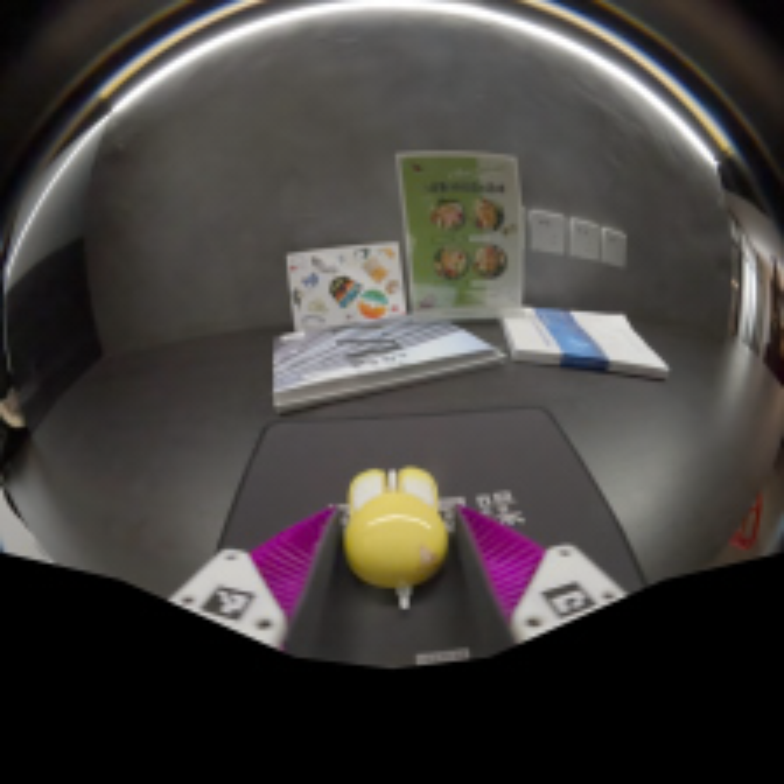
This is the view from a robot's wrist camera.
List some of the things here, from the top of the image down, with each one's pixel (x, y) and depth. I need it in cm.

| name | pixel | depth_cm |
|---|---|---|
| white wall socket | [547, 229] | 51.6 |
| white wall socket | [586, 236] | 51.6 |
| green menu sign | [463, 243] | 47.3 |
| white wall socket | [614, 246] | 52.2 |
| white sticker-covered card | [362, 285] | 54.2 |
| white book | [593, 341] | 42.5 |
| white book | [309, 369] | 39.3 |
| black mouse pad | [516, 467] | 23.8 |

